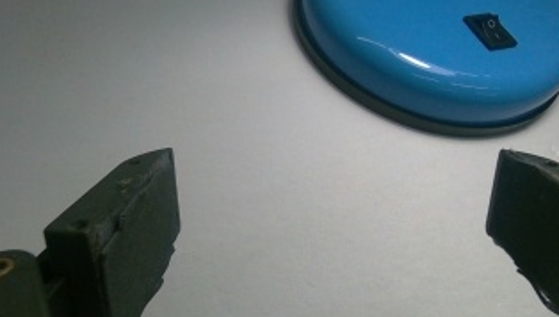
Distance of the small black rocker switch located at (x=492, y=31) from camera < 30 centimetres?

Yes.

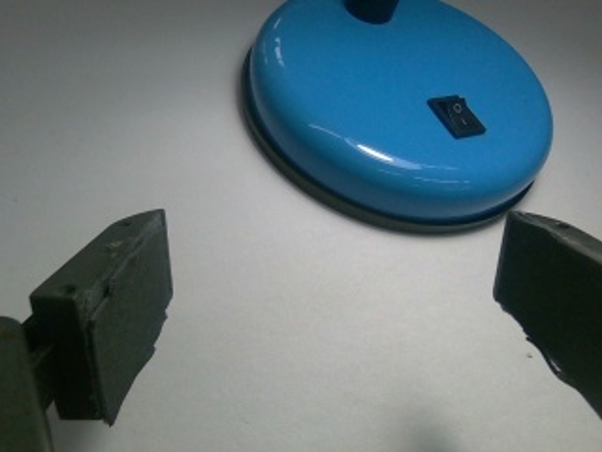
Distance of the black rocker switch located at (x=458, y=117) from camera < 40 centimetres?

Yes.

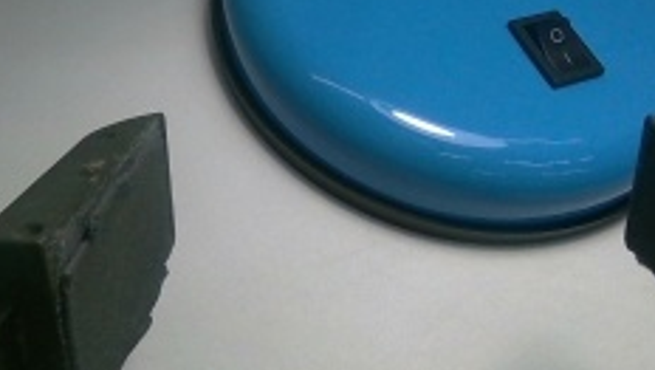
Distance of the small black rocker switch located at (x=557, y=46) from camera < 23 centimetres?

Yes.

